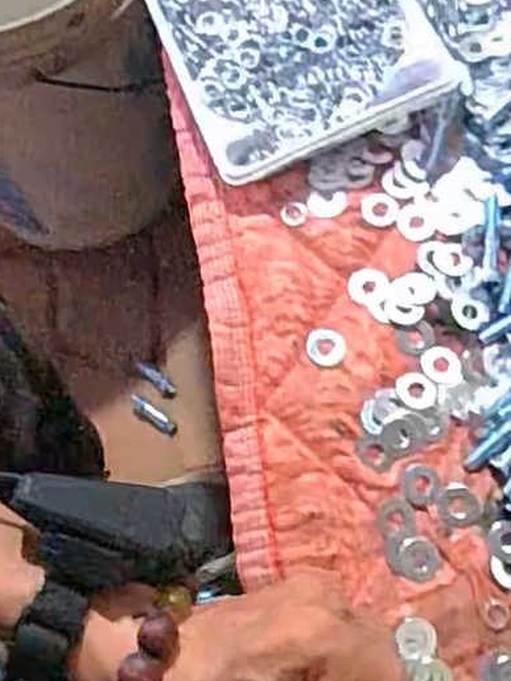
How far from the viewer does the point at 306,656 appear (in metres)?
0.35

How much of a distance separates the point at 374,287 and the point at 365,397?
0.07 meters

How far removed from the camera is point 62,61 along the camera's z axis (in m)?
0.72

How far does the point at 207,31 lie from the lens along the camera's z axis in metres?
0.52

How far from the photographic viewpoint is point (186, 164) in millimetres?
521

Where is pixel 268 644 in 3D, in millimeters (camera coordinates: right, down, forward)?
(6, 128, 356)

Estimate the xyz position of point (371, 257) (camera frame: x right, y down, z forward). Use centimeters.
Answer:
(6.8, -4.8, 48.6)

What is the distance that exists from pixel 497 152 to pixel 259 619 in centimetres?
30.0

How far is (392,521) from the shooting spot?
43.5cm

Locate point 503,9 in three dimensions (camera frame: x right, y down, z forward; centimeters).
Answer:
(15.2, -20.2, 50.7)

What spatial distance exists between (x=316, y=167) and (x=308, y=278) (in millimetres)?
72

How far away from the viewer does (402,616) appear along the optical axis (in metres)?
0.42

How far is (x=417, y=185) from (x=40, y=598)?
0.31 m

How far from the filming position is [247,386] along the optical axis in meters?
0.46

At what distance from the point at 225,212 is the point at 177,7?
0.13m

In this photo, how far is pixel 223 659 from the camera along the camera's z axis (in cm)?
35.9

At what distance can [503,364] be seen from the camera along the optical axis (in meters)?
0.46

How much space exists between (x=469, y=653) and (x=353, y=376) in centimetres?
15.5
